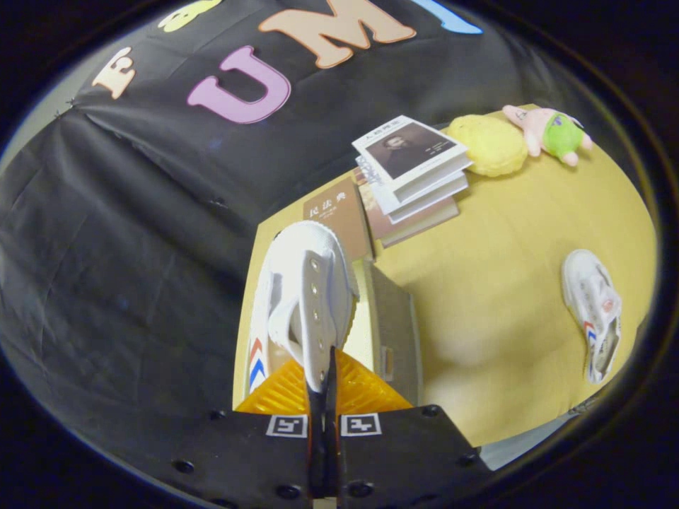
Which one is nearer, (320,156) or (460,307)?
(460,307)

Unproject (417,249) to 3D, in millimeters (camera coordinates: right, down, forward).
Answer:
(145, -11, 412)

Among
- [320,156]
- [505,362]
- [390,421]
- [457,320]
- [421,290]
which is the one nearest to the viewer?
[390,421]

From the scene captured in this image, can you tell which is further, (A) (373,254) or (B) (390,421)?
(A) (373,254)

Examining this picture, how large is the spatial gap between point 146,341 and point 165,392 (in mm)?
231

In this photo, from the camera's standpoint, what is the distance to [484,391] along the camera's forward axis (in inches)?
8.74

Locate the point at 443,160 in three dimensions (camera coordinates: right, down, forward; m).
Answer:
(0.174, -0.179, 0.327)

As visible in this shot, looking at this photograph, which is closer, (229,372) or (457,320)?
(457,320)

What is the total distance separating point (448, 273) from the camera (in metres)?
0.357

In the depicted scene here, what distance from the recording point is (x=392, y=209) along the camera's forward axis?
1.281 feet

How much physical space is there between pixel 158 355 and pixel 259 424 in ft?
2.716

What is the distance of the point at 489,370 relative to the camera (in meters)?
0.237

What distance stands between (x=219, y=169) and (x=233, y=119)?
235mm

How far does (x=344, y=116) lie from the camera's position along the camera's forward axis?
599 millimetres

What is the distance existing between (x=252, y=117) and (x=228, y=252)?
2.015 feet

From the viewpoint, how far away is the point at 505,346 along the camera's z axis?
0.796ft

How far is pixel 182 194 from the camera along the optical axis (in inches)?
28.86

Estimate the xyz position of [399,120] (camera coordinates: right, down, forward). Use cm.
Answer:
(15.7, -38.5, 47.5)

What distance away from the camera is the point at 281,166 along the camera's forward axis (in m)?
0.759

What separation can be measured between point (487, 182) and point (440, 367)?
39.9 cm

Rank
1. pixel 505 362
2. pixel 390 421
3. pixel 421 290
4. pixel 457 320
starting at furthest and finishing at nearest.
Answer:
pixel 421 290 > pixel 457 320 > pixel 505 362 > pixel 390 421

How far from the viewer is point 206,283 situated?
79.6 cm

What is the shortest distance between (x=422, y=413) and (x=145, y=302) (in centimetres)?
86.6
